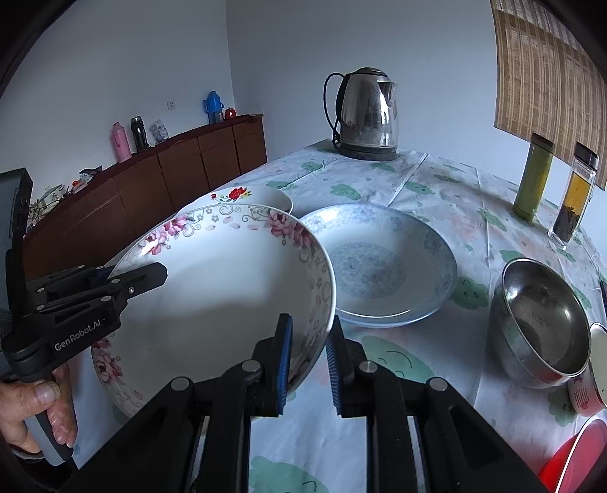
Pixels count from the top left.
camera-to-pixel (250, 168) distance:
7 feet
